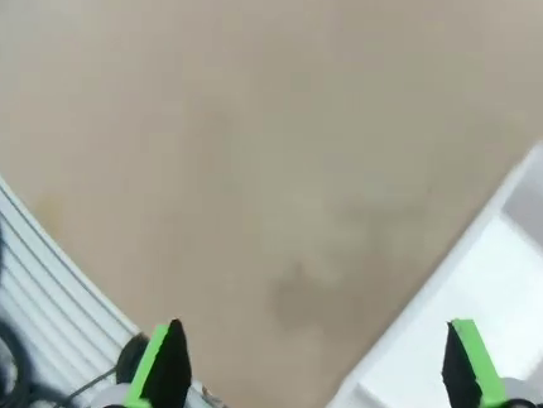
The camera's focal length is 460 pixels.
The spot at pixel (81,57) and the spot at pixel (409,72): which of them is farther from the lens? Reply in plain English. Checking the spot at pixel (81,57) against the spot at pixel (409,72), the farther from the camera turns out to be the spot at pixel (81,57).
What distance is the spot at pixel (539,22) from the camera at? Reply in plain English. Along the camera's viewing axis, the spot at pixel (539,22) is 39.5cm out.
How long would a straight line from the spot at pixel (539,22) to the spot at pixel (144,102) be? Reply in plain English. The real-world distance between the spot at pixel (539,22) and the spot at pixel (144,102) is approximately 42.6cm.
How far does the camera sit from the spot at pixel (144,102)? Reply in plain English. The spot at pixel (144,102) has a depth from the camera of 46.6cm.
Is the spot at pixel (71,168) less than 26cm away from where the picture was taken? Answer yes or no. no
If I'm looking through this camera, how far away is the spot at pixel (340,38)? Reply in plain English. From the lens, the spot at pixel (340,38) is about 43.2cm away.
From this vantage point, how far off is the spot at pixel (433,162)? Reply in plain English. The spot at pixel (433,162) lies at roughly 41.3cm from the camera.
